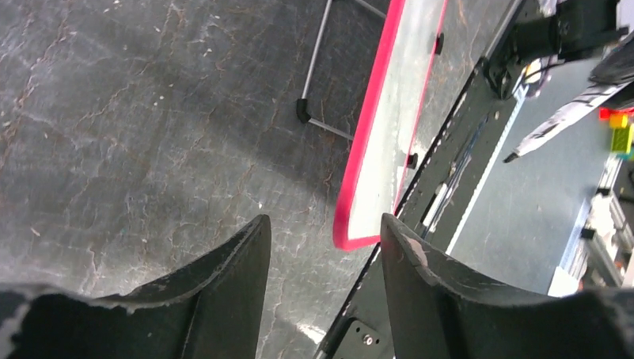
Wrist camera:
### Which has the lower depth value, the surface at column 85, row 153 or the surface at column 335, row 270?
The surface at column 85, row 153.

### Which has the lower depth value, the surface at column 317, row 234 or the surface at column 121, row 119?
The surface at column 121, row 119.

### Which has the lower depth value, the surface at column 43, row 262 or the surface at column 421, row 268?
The surface at column 421, row 268.

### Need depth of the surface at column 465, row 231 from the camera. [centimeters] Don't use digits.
Fifty-two centimetres.

